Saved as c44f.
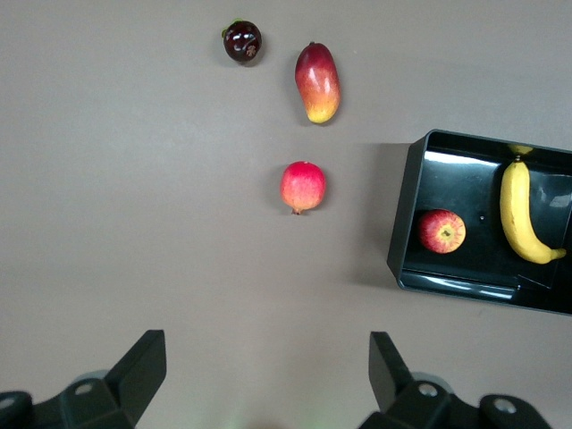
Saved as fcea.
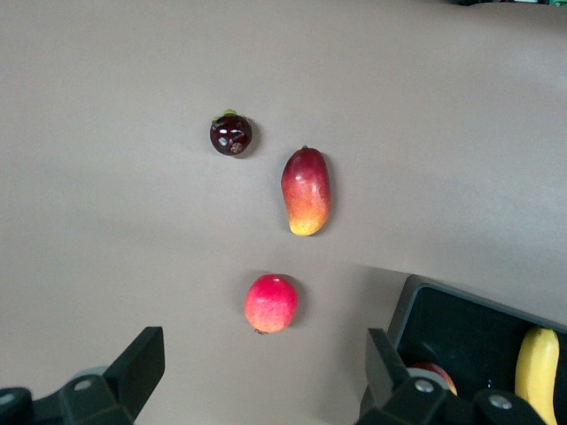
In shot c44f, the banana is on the right.
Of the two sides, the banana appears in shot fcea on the right.
